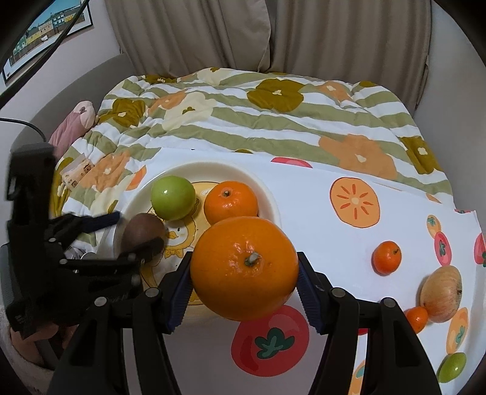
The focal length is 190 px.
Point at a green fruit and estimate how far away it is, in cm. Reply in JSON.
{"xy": [172, 195], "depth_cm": 19.5}
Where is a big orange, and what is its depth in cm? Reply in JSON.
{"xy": [243, 261], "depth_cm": 8.1}
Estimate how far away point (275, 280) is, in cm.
8.2
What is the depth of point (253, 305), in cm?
8.1
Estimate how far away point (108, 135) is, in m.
0.65
